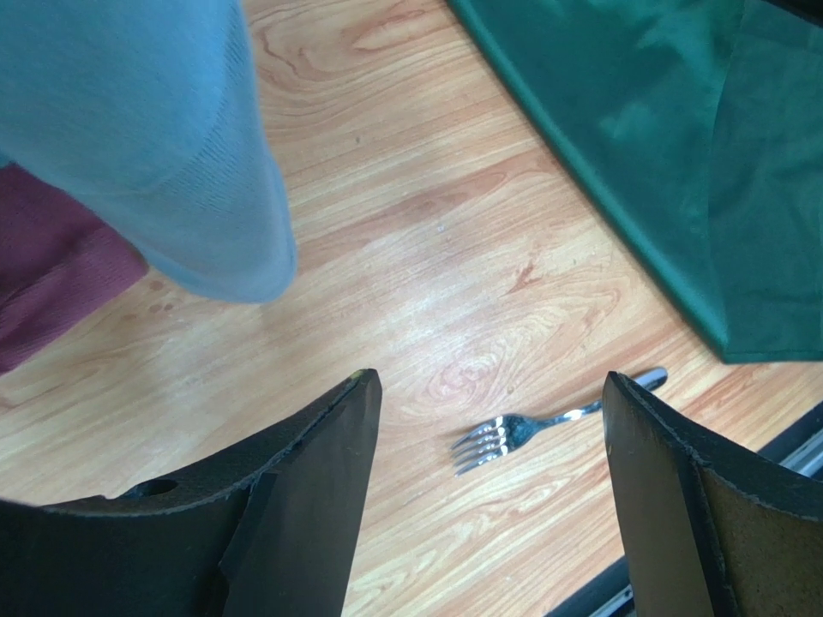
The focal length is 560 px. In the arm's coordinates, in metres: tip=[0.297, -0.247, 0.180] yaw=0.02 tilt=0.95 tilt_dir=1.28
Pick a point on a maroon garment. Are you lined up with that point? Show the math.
Maroon garment: at (34, 262)
Where the gripper would land, going straight down: (372, 349)
Gap right in the image ≈ -0.148 m
Gap up in the image ≈ 0.040 m
Image right, in the arm's axes = (cos(yaw), sin(yaw)) = (cos(0.02), sin(0.02)) = (1.000, 0.020)
Image up, in the arm's axes = (-sin(yaw), cos(yaw)) = (-0.020, 1.000)
Move = gap right × image right + gap up × image up = -0.148 × (1.000, 0.020) + 0.040 × (-0.020, 1.000) = (-0.149, 0.037) m
Target = tip + move = (0.297, -0.247) + (-0.149, 0.037) = (0.148, -0.210) m
Length of the move = √((-0.149)² + 0.037²) = 0.154 m
Lined up (within 0.02 m)? 0.154 ≥ 0.02, so no
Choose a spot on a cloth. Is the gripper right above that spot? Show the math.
Cloth: at (709, 110)
Where the gripper would land, going straight down: (372, 349)
Gap right in the image ≈ 0.235 m
Gap up in the image ≈ 0.167 m
Image right, in the arm's axes = (cos(yaw), sin(yaw)) = (cos(0.02), sin(0.02)) = (1.000, 0.020)
Image up, in the arm's axes = (-sin(yaw), cos(yaw)) = (-0.020, 1.000)
Move = gap right × image right + gap up × image up = 0.235 × (1.000, 0.020) + 0.167 × (-0.020, 1.000) = (0.232, 0.172) m
Target = tip + move = (0.297, -0.247) + (0.232, 0.172) = (0.529, -0.075) m
Length of the move = √(0.232² + 0.172²) = 0.289 m
Lined up (within 0.02 m)? 0.289 ≥ 0.02, so no
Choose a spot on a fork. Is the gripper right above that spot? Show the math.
Fork: at (499, 435)
Where the gripper would land, going straight down: (372, 349)
Gap right in the image ≈ 0.077 m
Gap up in the image ≈ -0.054 m
Image right, in the arm's axes = (cos(yaw), sin(yaw)) = (cos(0.02), sin(0.02)) = (1.000, 0.020)
Image up, in the arm's axes = (-sin(yaw), cos(yaw)) = (-0.020, 1.000)
Move = gap right × image right + gap up × image up = 0.077 × (1.000, 0.020) + (-0.054) × (-0.020, 1.000) = (0.078, -0.052) m
Target = tip + move = (0.297, -0.247) + (0.078, -0.052) = (0.375, -0.299) m
Length of the move = √(0.078² + (-0.052)²) = 0.094 m
Lined up (within 0.02 m)? 0.094 ≥ 0.02, so no
